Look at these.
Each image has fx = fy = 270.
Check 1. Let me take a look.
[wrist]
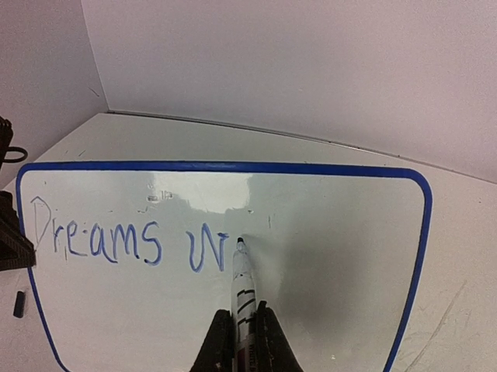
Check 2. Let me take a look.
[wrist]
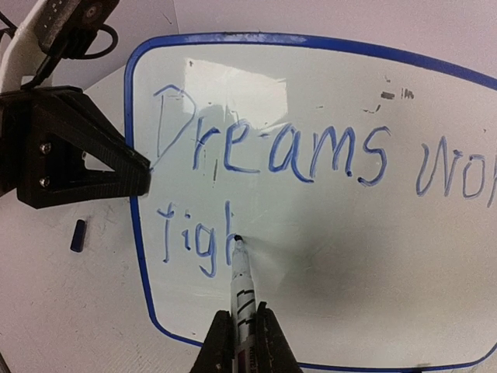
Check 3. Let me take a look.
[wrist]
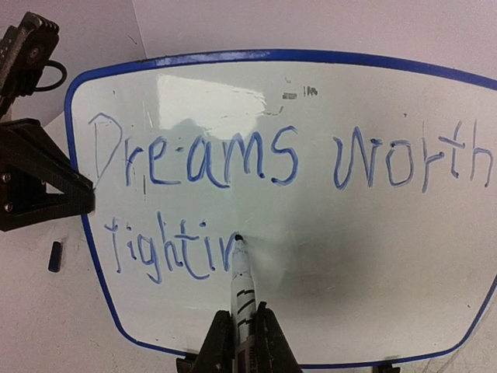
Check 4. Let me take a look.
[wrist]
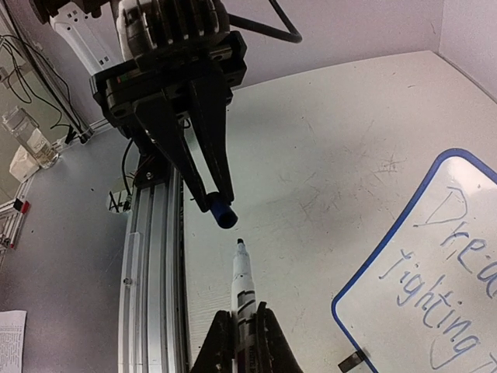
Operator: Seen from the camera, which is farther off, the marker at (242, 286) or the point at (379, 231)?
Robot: point at (379, 231)
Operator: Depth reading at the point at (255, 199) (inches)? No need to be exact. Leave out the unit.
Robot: 16
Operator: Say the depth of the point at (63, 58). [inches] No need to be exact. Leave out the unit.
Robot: 21
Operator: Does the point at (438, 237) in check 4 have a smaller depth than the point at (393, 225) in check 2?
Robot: No
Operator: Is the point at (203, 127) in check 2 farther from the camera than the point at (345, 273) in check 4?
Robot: No
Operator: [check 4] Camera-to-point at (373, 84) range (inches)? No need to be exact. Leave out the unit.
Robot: 20
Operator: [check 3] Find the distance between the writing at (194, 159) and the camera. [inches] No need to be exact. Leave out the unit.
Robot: 5
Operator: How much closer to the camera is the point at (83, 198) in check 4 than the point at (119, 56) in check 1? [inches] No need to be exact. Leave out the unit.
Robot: 5
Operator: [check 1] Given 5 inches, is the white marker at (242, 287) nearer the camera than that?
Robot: Yes
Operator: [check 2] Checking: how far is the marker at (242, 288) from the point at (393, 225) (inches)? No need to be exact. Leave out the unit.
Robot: 3
